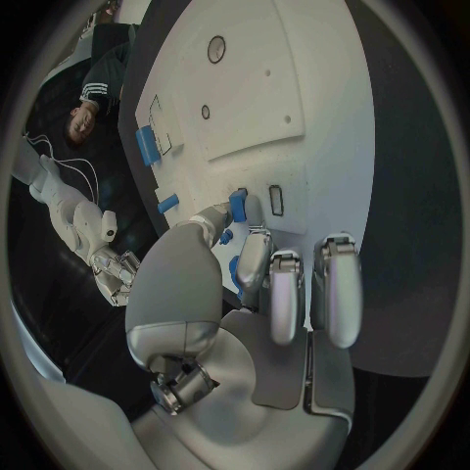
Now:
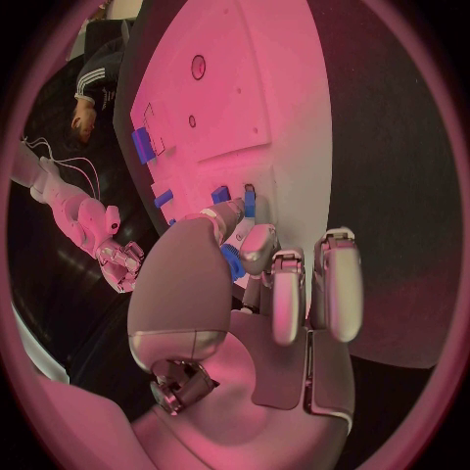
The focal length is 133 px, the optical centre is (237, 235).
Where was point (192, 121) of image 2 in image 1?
[205, 112]
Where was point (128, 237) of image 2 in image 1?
[130, 245]
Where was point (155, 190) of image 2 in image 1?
[159, 195]
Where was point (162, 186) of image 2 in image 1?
[166, 190]
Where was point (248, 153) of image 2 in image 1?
[274, 148]
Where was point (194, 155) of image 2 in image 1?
[206, 151]
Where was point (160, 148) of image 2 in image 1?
[165, 146]
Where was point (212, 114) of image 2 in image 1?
[232, 101]
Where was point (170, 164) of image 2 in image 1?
[177, 166]
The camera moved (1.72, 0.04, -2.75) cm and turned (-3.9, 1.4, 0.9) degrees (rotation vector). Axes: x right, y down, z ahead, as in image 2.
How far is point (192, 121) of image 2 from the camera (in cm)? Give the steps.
Match in image 1: (205, 112)
Lens distortion: too large to triangulate
Estimated depth ≈ 13.4 cm
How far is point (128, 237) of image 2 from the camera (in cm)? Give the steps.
Match in image 1: (130, 245)
Lens distortion: too large to triangulate
Estimated depth ≈ 97.4 cm
